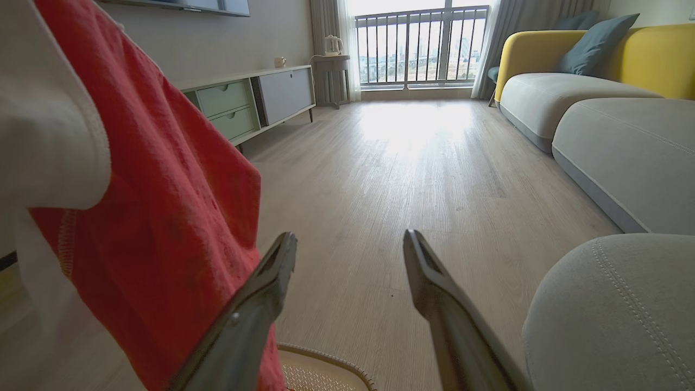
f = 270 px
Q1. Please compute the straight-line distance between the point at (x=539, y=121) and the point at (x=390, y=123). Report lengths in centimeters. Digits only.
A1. 120.2

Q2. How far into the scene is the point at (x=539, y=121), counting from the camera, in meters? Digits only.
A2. 1.468

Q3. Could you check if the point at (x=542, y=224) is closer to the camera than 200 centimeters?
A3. Yep.

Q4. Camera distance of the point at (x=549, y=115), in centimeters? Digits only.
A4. 139.0

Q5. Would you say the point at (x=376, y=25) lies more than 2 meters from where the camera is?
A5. Yep.

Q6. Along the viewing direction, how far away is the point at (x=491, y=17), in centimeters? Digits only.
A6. 278.6

